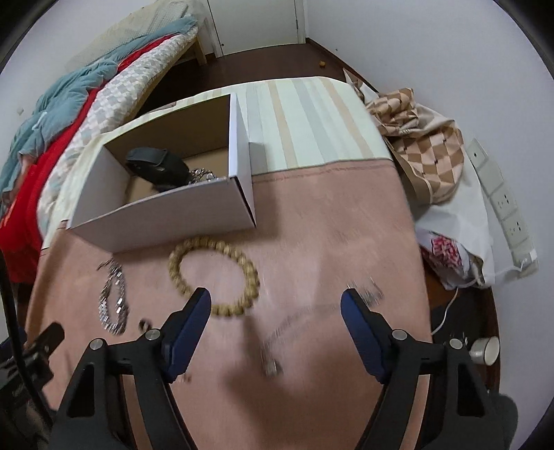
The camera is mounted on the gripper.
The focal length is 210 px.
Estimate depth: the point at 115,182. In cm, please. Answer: Approx. 20.6 cm.
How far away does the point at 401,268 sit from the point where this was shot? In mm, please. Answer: Approx. 158 mm.
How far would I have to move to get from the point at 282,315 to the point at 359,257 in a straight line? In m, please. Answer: Approx. 0.078 m.
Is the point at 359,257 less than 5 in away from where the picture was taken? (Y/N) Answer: N.
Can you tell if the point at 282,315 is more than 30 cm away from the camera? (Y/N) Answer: N.
